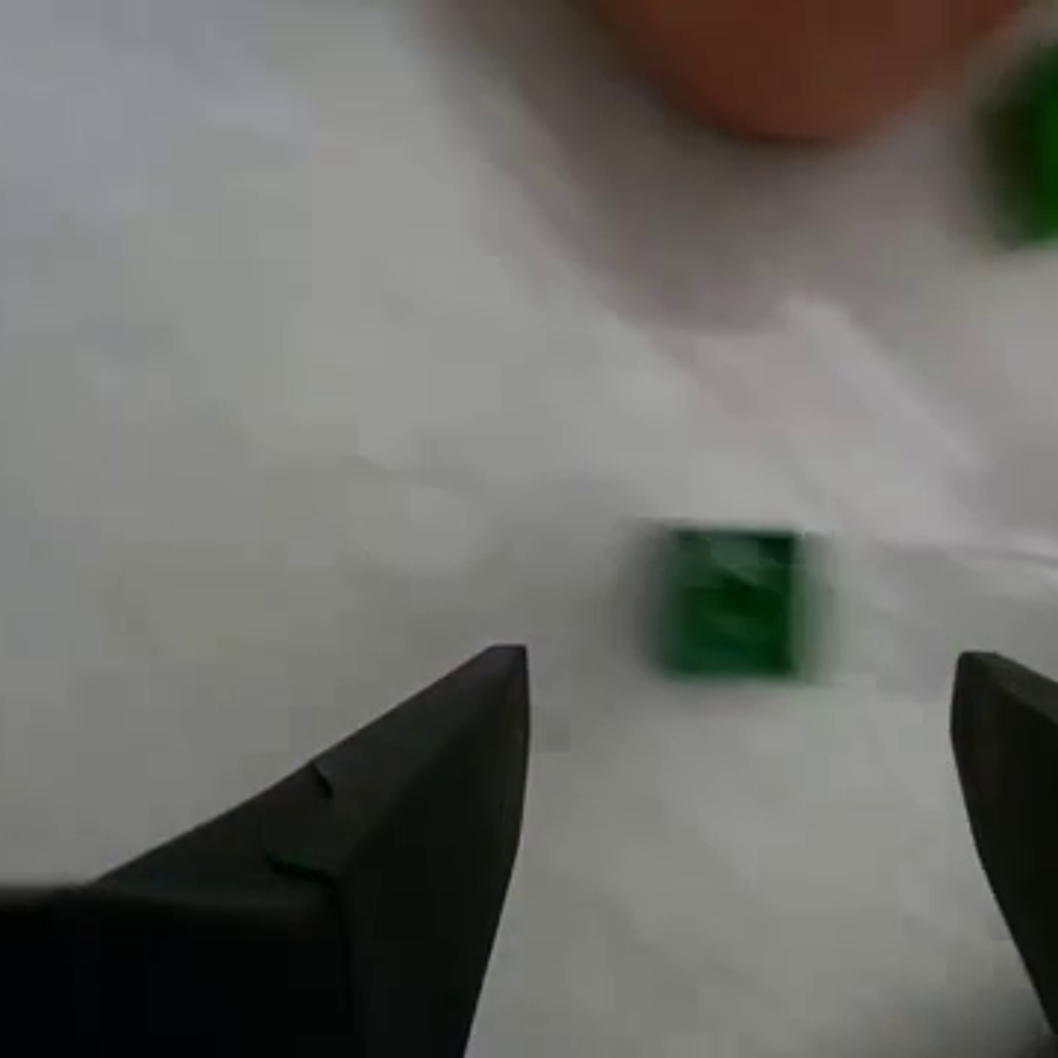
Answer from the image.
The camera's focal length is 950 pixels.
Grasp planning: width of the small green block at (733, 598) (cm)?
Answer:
approximately 3.2 cm
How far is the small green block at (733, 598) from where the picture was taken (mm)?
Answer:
approximately 210 mm
